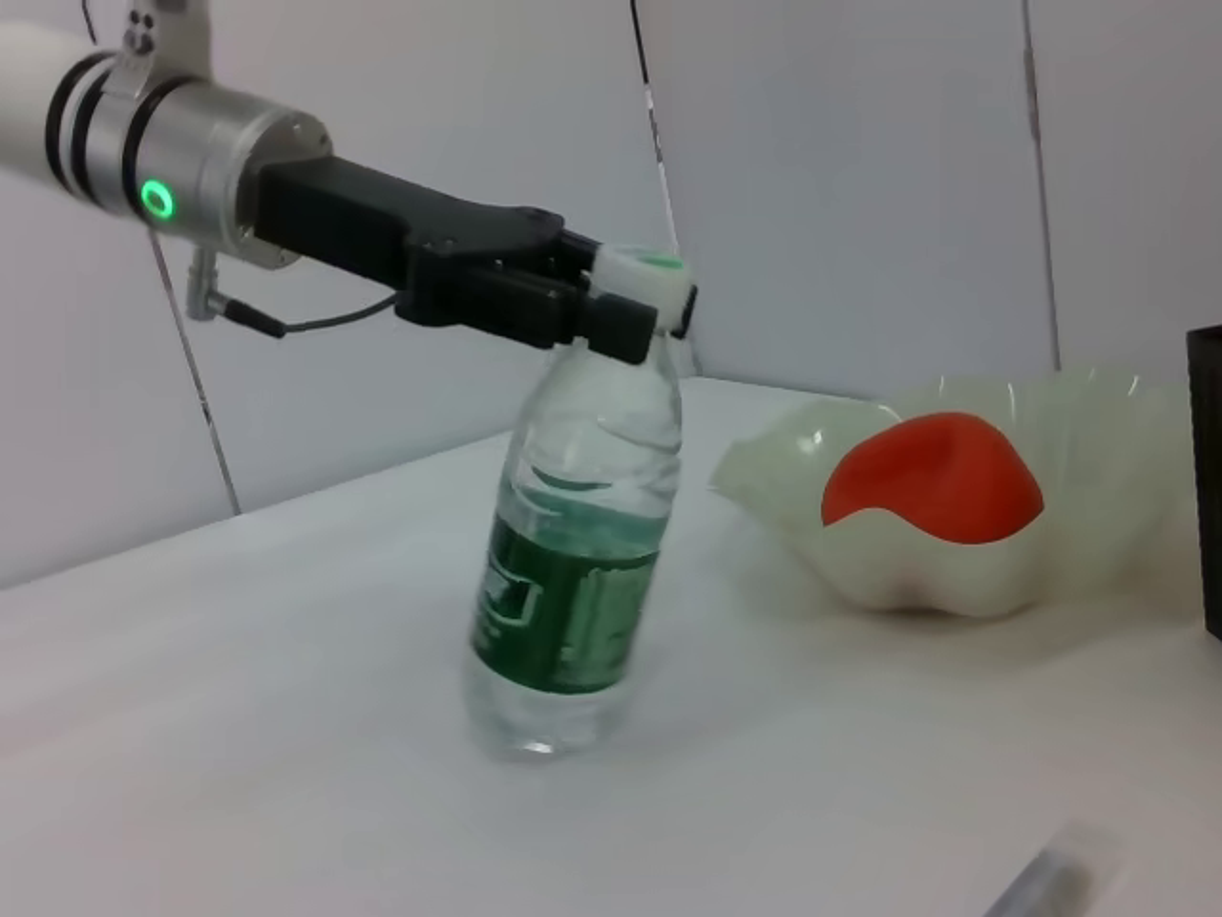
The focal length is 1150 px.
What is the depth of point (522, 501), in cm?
38.5
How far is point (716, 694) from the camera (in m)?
0.43
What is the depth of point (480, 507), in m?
0.75
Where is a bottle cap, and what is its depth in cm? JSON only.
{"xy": [646, 276], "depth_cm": 36.2}
